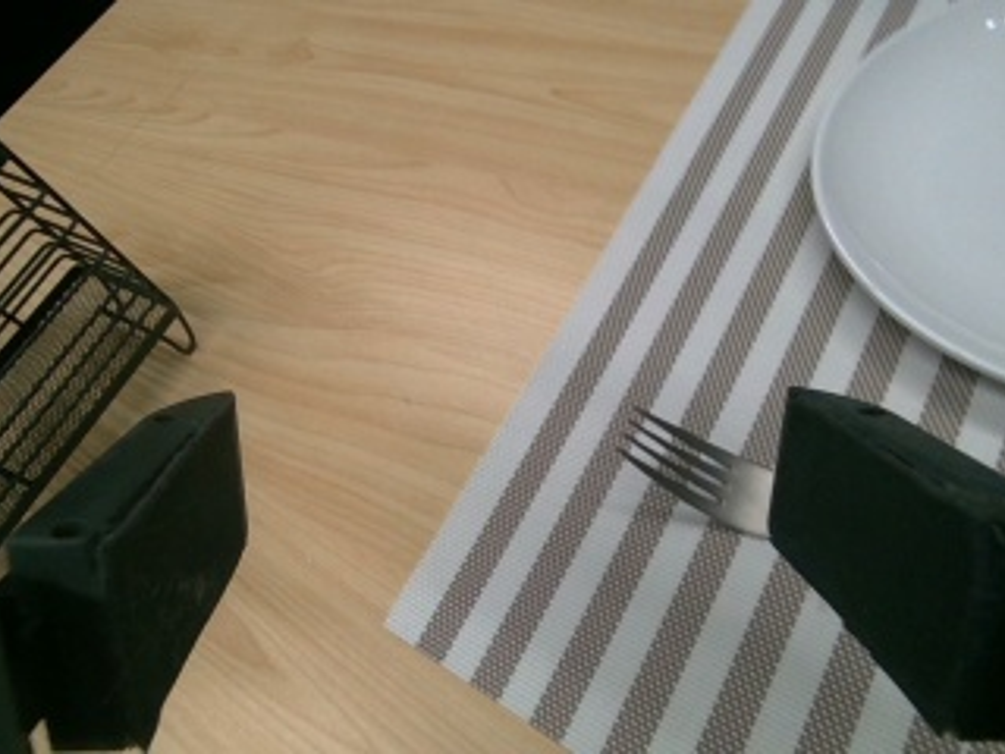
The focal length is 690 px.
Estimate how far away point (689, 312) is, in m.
0.265
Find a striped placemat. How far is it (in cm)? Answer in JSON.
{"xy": [629, 620], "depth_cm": 21.8}
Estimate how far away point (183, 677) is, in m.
0.253
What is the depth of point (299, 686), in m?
0.239
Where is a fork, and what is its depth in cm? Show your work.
Position in the image: (714, 479)
Opposite edges: (689, 500), (715, 447)
Apparent span = sqrt((715 - 689)**2 + (500 - 447)**2) = 59 px
Physical span ~ 2.1 cm
Distance = focal length * physical span / apparent span = 690 * 2.1 / 59 = 24.6 cm
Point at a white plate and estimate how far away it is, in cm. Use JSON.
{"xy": [968, 136], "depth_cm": 26.1}
